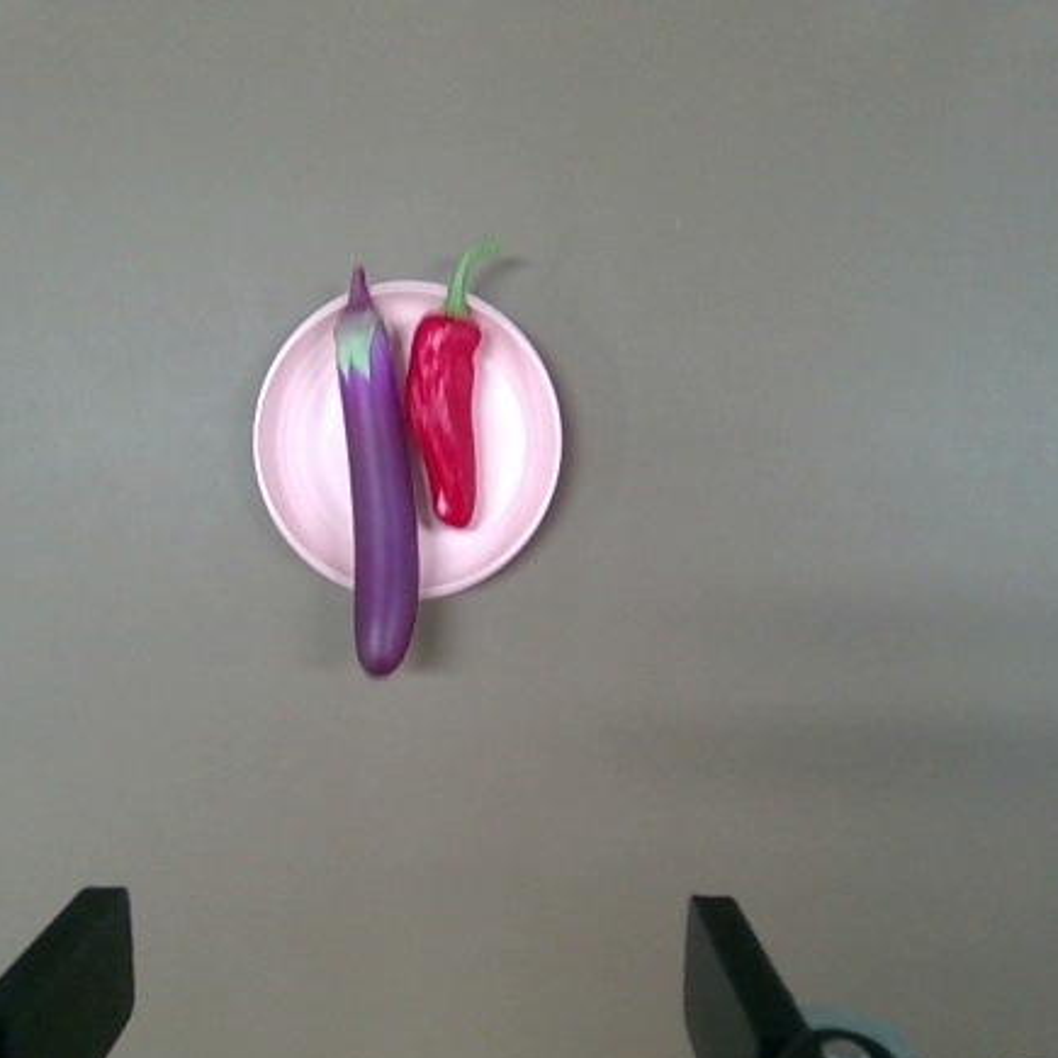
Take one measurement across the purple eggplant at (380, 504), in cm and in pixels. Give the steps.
Real size ≈ 24.9 cm
Opposite edges: (364, 270), (392, 670)
Apparent size = sqrt((392 - 364)^2 + (670 - 270)^2) = 401 px
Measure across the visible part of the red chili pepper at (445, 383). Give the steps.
Real size ≈ 14.9 cm
Opposite edges: (434, 510), (455, 270)
Apparent size = sqrt((455 - 434)^2 + (510 - 270)^2) = 241 px
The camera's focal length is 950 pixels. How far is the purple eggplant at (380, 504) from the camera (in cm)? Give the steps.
Depth = focal length * real size / apparent size = 950 * 24.9 / 401 = 59.0 cm
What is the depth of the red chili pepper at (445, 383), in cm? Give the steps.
Depth = focal length * real size / apparent size = 950 * 14.9 / 241 = 58.7 cm
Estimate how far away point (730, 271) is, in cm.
60.2
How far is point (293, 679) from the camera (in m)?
0.646
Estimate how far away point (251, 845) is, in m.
0.657
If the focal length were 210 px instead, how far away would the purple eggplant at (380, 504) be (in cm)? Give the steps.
Depth = focal length * real size / apparent size = 210 * 24.9 / 401 = 13.0 cm
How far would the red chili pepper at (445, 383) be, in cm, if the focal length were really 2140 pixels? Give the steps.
Depth = focal length * real size / apparent size = 2140 * 14.9 / 241 = 132.3 cm
